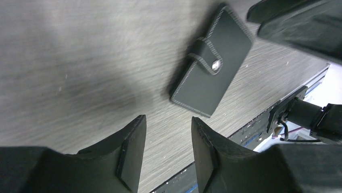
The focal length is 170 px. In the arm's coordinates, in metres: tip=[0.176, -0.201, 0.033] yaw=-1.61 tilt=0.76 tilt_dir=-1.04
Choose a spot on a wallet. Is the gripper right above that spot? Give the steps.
Wallet: pixel (201, 92)
Going straight down, the gripper lands at: (151, 106)
Gap right in the image: about 0.053 m
Gap up in the image: about 0.005 m
Image right, in the arm's axes = (cos(yaw), sin(yaw)) = (cos(-1.61), sin(-1.61)) = (-0.039, -0.999)
Image up, in the arm's axes = (-sin(yaw), cos(yaw)) = (0.999, -0.039)
Move = gap right * image right + gap up * image up = 0.053 * (-0.039, -0.999) + 0.005 * (0.999, -0.039) = (0.003, -0.053) m
New position = tip + move = (0.176, -0.201) + (0.003, -0.053) = (0.179, -0.254) m
Length of the move = sqrt(0.003^2 + (-0.053)^2) = 0.053 m
Lined up (within 0.02 m)? 0.053 >= 0.02, so no
